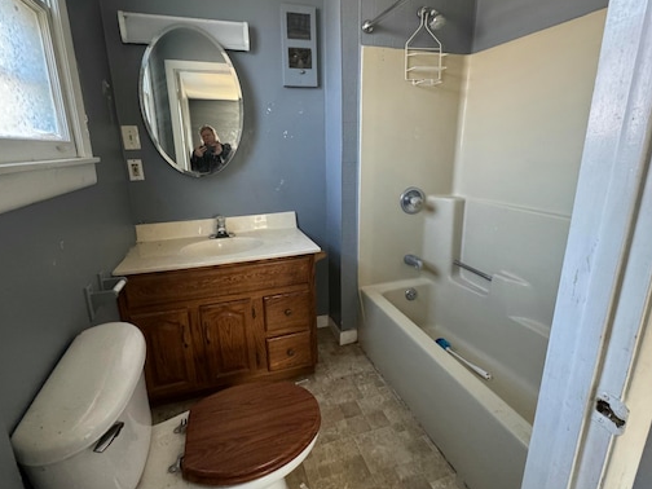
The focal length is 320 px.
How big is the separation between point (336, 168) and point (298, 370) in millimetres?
1164

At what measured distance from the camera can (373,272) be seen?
202cm

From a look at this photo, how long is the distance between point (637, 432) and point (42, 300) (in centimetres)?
123

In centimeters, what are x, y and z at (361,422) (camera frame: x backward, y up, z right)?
(-154, -84, 17)

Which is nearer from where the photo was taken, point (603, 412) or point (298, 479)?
point (603, 412)

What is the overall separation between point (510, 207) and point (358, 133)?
92 cm

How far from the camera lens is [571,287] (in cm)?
49

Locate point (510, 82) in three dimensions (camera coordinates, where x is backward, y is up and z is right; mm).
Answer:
(-1659, 859, 969)

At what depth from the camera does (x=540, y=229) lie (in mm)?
1594

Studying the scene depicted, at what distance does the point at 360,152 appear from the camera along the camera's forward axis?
5.87 feet

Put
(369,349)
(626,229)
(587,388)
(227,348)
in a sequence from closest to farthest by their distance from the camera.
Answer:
(626,229), (587,388), (227,348), (369,349)

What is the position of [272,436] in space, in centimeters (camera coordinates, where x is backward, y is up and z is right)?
(-102, -60, -17)

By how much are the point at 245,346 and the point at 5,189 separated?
1.19 meters

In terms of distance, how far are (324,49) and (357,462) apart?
208 centimetres

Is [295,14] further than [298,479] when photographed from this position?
Yes

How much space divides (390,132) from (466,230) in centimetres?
78

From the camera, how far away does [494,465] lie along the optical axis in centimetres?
109

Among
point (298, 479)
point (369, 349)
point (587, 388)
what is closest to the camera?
point (587, 388)

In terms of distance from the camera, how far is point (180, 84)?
164 cm

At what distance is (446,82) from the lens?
1863 millimetres

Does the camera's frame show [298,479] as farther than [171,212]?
No

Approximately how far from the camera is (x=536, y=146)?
5.20 ft

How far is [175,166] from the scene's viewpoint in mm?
1717
